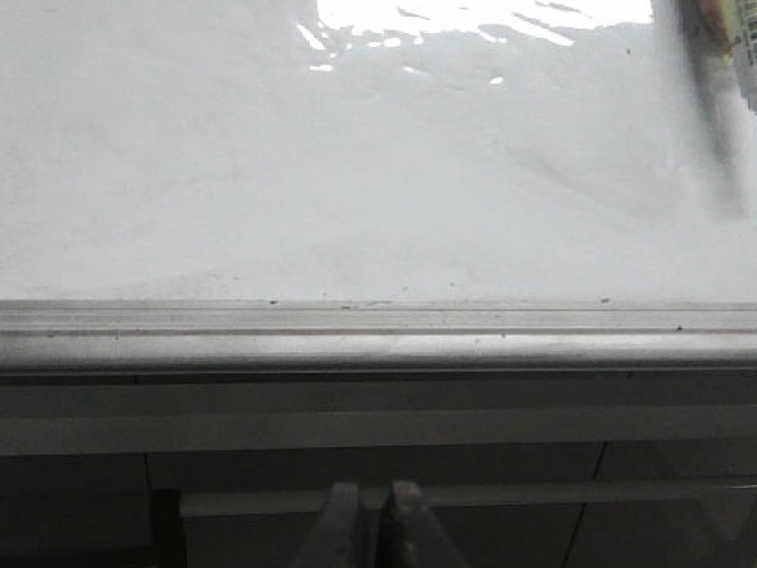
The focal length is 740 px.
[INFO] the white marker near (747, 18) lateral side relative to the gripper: right
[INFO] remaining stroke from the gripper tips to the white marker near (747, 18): 0.172 m
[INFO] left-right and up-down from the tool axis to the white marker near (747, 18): right: 0.126 m, up: 0.079 m
